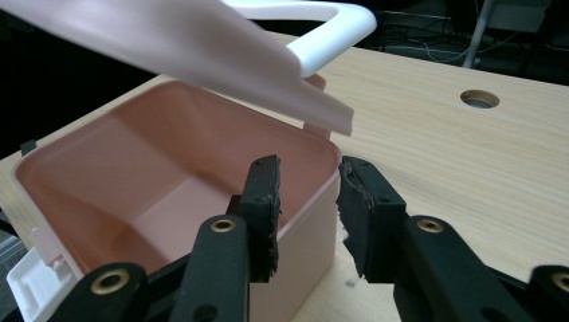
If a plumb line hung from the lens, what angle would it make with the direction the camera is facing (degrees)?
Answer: ~46°
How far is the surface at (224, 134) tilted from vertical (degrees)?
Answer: ~1°
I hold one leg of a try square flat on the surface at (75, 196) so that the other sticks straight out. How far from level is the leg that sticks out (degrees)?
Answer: ~1°
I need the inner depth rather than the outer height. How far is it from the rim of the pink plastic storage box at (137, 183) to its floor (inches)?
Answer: ~4.9 inches
